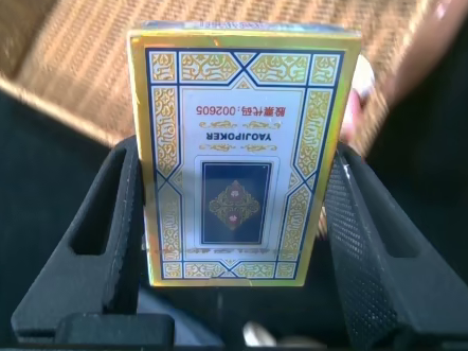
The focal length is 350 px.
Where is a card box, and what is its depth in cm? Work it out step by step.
Pixel: (239, 160)
Opposite edges: (140, 154), (334, 154)
Span in the image = 334 - 140 = 194 px
Physical span ≈ 6.6 cm
Distance = focal length · physical span / span in the image = 350 · 6.6 / 194 = 11.9 cm
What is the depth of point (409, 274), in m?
0.083
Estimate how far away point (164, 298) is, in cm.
26.9
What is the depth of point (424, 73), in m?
0.167
